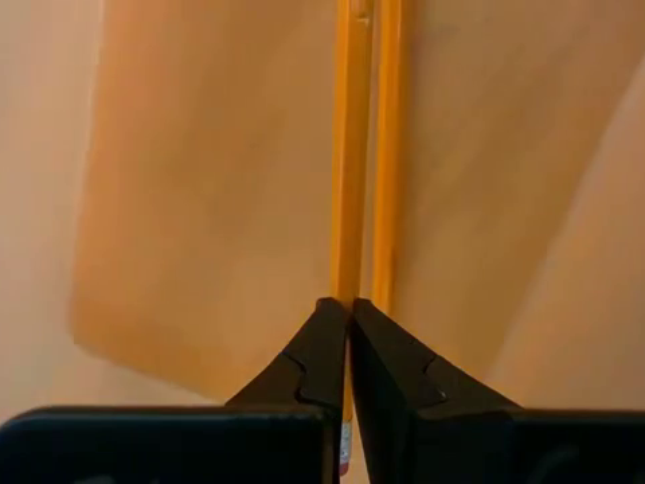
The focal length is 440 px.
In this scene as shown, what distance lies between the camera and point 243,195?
0.505 feet

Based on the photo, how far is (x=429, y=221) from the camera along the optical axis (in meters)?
0.148

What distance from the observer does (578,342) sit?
15.3cm

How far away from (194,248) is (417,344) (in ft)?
0.350

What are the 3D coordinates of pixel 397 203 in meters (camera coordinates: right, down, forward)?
(0.025, -0.013, 0.146)

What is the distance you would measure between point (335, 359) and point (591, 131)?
0.113 metres

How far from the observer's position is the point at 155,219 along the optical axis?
160 mm

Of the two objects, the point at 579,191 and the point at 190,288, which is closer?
the point at 579,191

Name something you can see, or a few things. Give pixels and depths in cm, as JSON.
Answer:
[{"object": "orange tray", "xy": [203, 202], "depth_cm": 15.6}]

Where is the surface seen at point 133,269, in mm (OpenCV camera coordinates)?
(-74, 11, 167)

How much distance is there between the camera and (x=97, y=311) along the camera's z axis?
17.5 cm

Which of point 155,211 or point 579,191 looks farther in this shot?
point 155,211

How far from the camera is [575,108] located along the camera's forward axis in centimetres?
13.2

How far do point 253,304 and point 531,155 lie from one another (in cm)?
10.9

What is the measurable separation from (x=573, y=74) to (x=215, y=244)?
12.8 cm

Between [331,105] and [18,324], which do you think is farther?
[18,324]

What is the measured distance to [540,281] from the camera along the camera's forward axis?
0.489 ft

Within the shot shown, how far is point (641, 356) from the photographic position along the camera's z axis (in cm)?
15.3
